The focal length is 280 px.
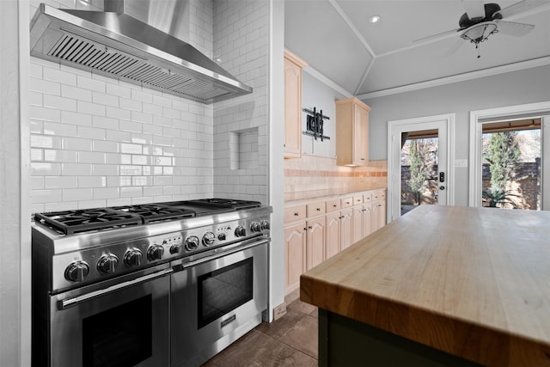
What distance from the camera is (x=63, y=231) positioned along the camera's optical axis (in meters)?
1.14

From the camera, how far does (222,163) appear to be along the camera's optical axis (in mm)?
2482

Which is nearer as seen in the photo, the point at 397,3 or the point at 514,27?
the point at 514,27

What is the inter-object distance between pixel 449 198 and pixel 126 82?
4626 millimetres

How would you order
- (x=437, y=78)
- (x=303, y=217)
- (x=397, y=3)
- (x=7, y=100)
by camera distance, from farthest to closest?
(x=437, y=78) > (x=397, y=3) > (x=303, y=217) > (x=7, y=100)

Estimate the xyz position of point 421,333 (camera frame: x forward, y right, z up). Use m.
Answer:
(0.44, 0.23, -0.24)

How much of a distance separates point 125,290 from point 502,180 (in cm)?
628

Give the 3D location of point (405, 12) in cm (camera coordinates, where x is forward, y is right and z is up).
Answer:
(327, 154, 202)

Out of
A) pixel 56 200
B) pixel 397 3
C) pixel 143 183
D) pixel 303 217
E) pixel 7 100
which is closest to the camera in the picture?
pixel 7 100

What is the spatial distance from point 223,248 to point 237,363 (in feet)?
2.30

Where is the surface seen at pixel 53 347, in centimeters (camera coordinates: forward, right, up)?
(109, -87, -65)

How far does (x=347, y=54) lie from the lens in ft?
13.0

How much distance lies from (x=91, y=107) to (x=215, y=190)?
3.74 ft

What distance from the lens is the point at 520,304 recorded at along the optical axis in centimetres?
45

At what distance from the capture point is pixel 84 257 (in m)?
1.14

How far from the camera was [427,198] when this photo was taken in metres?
4.74

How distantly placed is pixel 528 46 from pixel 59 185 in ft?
17.7

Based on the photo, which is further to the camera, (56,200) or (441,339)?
(56,200)

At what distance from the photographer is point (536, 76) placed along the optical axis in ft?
12.6

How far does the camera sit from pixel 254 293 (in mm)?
2014

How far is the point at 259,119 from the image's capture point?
219cm

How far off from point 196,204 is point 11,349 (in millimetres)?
1199

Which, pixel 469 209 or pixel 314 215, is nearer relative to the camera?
pixel 469 209
